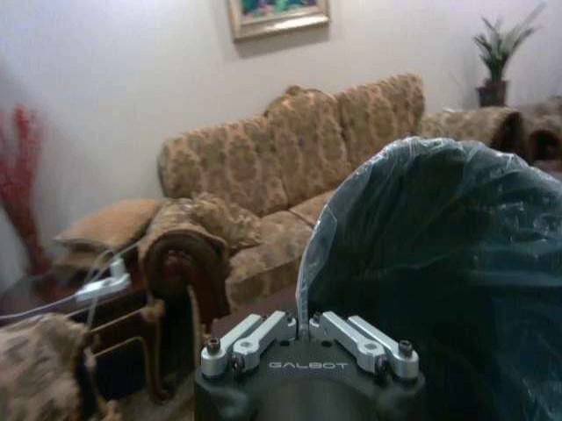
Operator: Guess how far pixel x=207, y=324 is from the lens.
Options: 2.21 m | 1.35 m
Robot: 1.35 m
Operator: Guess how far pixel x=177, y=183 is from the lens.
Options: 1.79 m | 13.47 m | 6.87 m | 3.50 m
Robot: 1.79 m
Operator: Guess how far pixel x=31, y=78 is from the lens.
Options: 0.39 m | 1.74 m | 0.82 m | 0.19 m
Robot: 1.74 m
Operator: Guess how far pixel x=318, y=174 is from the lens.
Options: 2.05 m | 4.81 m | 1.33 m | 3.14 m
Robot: 2.05 m
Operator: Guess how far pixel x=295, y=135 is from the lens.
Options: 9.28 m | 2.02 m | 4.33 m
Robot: 2.02 m
